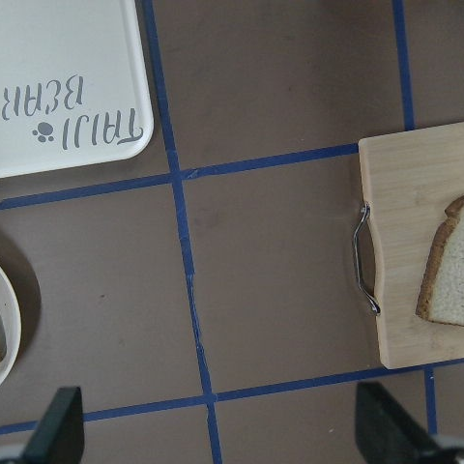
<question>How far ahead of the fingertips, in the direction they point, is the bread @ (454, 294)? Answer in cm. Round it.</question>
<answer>28</answer>
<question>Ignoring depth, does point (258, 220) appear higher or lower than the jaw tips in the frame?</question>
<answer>higher</answer>
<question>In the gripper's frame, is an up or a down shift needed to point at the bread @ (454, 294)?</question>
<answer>down</answer>
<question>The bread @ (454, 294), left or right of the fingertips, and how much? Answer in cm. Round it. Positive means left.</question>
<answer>-26</answer>
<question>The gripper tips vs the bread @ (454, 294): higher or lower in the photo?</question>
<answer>lower</answer>
